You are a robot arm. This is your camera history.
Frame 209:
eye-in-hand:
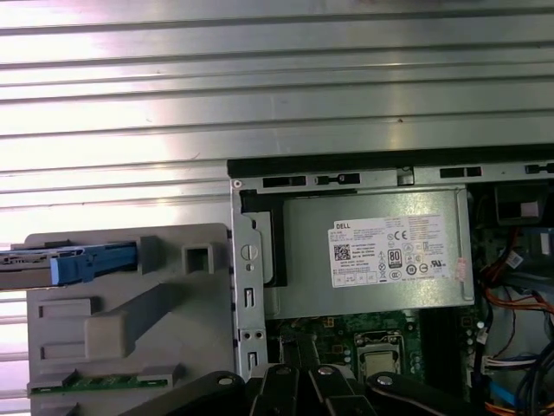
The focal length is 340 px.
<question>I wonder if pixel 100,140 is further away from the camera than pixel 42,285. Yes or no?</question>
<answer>Yes</answer>
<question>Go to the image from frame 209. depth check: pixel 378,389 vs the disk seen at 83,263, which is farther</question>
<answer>disk seen at 83,263</answer>
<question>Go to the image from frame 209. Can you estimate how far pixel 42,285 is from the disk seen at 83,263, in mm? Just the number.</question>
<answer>27</answer>
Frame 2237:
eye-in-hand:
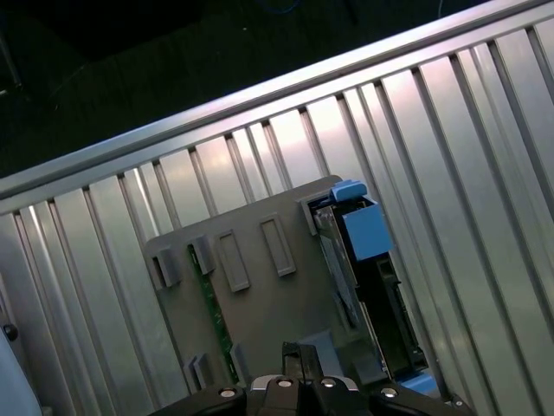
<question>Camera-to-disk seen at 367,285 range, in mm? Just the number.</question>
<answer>187</answer>
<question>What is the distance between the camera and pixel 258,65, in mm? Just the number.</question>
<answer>1137</answer>
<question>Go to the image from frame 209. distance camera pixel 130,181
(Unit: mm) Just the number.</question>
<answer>377</answer>
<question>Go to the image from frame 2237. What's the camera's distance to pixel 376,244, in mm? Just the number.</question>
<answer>181</answer>
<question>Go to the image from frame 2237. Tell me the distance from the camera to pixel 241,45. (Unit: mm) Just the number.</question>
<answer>1144</answer>
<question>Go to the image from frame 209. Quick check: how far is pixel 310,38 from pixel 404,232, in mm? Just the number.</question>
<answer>272</answer>
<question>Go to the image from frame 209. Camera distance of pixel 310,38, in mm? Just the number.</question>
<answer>388</answer>
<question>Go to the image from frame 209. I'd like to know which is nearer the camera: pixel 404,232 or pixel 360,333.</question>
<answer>pixel 404,232</answer>
